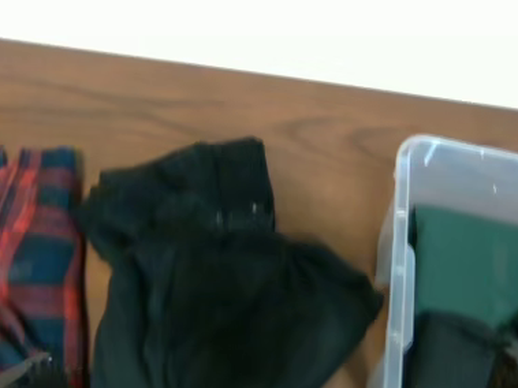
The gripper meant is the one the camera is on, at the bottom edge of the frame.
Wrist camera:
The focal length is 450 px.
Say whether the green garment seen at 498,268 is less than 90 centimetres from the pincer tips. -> Yes
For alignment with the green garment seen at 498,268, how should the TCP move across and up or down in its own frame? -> Right by 20.9 centimetres, down by 14.6 centimetres
